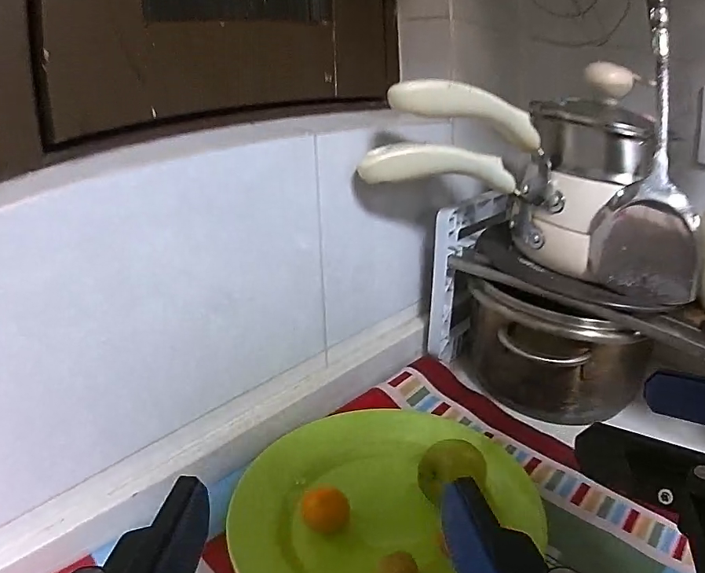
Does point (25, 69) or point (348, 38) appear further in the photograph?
point (348, 38)

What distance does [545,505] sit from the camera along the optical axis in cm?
32.4

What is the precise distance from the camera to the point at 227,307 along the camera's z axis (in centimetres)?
32.9

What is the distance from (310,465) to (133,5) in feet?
1.214

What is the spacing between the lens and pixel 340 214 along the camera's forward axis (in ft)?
1.273

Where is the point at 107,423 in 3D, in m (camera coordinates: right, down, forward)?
(-0.160, 0.085, 0.276)

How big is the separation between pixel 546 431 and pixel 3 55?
520 millimetres

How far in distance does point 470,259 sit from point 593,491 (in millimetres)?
230

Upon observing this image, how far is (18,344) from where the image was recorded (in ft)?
0.725

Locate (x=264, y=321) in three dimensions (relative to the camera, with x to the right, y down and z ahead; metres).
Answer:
(-0.066, 0.026, 0.359)

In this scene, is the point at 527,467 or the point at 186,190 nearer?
the point at 186,190

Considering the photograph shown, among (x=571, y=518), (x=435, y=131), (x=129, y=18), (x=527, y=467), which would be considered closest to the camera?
(x=129, y=18)

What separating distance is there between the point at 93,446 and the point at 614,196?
1.381ft

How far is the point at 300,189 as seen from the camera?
1.149ft

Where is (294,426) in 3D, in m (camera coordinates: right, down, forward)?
(-0.048, 0.115, 0.384)

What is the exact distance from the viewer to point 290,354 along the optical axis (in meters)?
0.390

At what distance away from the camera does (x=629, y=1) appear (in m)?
0.361

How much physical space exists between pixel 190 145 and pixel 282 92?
12.8 centimetres

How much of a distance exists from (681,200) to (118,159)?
399 millimetres

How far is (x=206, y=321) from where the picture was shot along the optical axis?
0.318m

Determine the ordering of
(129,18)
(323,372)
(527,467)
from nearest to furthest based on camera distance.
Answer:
(129,18)
(527,467)
(323,372)

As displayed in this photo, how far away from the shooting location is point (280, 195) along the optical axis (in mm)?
338

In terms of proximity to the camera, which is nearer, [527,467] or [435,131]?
[527,467]
